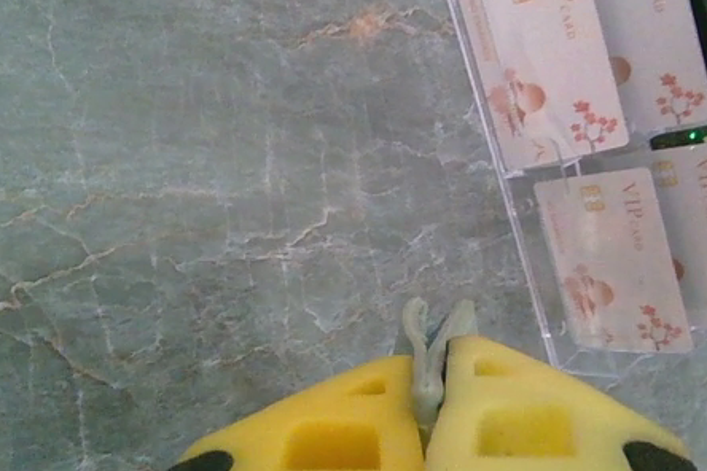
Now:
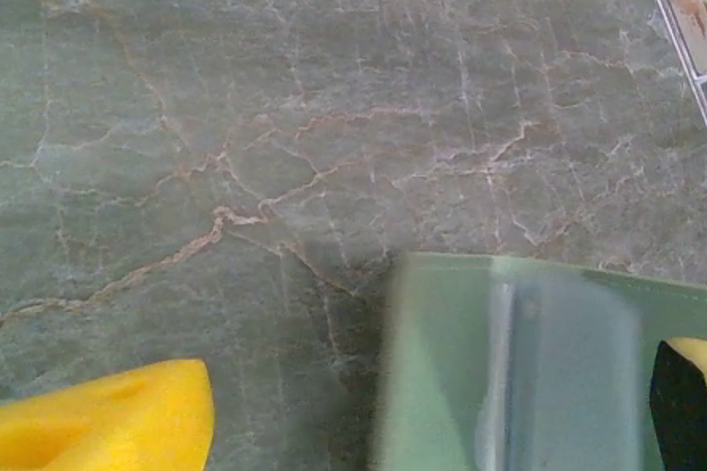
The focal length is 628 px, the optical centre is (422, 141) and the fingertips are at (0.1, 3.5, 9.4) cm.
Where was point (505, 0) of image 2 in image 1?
[323, 85]
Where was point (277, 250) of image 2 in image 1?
[28, 339]
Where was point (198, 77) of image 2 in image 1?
out of view
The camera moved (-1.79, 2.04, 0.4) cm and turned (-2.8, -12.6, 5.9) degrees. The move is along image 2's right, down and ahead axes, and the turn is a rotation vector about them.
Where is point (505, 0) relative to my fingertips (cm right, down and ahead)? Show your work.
In image 1: (323, 85)
Lens distortion: small
With the camera's turn undone = (323, 85) rotated by (2.8, 12.6, -5.9) degrees = (455, 58)
Disparity in y = 58 - 0 = 58 px
Pixels from centre = 58 - 141 = -83 px
Depth = (focal length · move down - pixels from centre · move ahead) / disparity = (628 · 2.04 - (-83) · 0.4) / 58 = (1281.12 - (-33.2)) / 58 = 1314.32 / 58 = 22.7 cm
Right of the camera = (x - centre x) · depth / focal length = (505 - 422) · 22.7 / 628 = 3.0 cm
Down from the camera = (y - centre y) · depth / focal length = (0 - 141) · 22.7 / 628 = -5.1 cm
Offset = (right, down, depth) - fingertips = (3.0, -5.1, 22.7) - (0.1, 3.5, 9.4) = (2.9, -8.6, 13.3) cm
Between the fingers? no
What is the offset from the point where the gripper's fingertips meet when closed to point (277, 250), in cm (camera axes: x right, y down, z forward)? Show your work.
In image 1: (28, 339)
Lens distortion: small
With the camera's turn undone = (28, 339) rotated by (2.8, 12.6, -5.9) degrees = (221, 316)
Disparity in y = 316 - 250 = 66 px
Pixels from centre = 316 - 141 = 175 px
Depth = (focal length · move down - pixels from centre · move ahead) / disparity = (628 · 2.04 - 175 · 0.4) / 66 = (1281.12 - 70) / 66 = 1211.12 / 66 = 18.4 cm
Right of the camera = (x - centre x) · depth / focal length = (277 - 422) · 18.4 / 628 = -4.2 cm
Down from the camera = (y - centre y) · depth / focal length = (250 - 141) · 18.4 / 628 = 3.2 cm
Offset = (right, down, depth) - fingertips = (-4.2, 3.2, 18.4) - (0.1, 3.5, 9.4) = (-4.3, -0.3, 9.0) cm
Between the fingers? no
